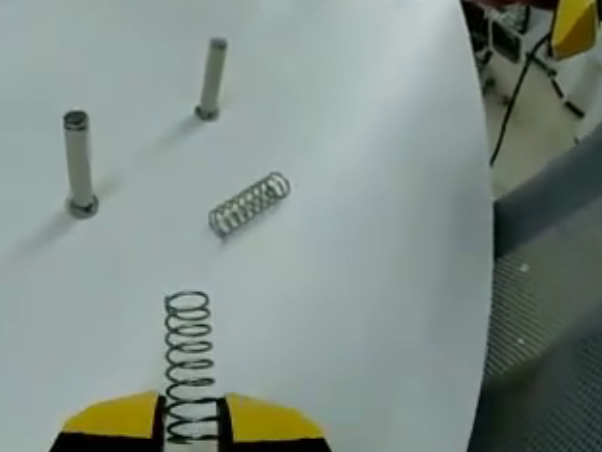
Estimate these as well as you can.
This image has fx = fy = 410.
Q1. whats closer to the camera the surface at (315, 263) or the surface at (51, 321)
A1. the surface at (51, 321)

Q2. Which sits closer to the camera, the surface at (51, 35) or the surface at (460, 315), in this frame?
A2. the surface at (460, 315)

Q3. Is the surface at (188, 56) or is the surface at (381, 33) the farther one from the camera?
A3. the surface at (381, 33)

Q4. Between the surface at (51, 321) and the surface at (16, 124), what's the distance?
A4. roughly 15.1 cm

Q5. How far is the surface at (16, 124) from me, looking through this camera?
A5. roughly 21.3 cm

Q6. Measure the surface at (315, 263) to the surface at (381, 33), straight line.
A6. roughly 44.3 cm

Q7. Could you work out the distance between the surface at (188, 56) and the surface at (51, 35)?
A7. roughly 13.9 cm

